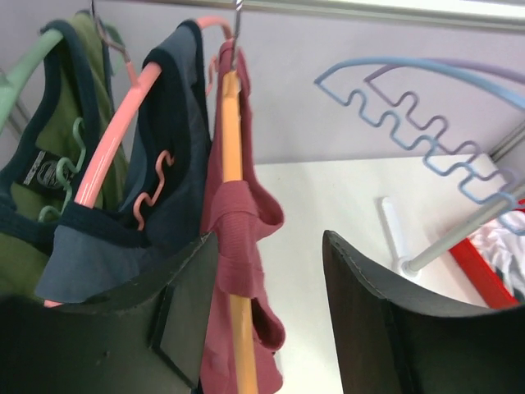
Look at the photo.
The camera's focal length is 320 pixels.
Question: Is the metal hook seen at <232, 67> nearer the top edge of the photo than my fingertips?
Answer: Yes.

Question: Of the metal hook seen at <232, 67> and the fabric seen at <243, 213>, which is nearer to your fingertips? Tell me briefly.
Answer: The fabric is nearest.

